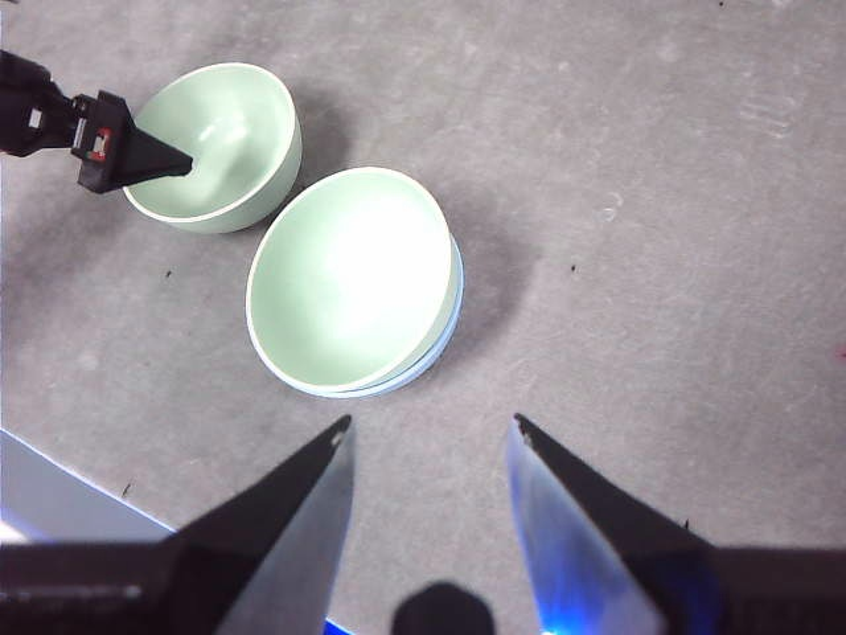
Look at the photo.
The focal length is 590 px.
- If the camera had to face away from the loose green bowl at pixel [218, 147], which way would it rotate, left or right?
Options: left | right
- right
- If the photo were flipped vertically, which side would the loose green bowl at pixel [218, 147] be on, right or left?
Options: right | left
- left
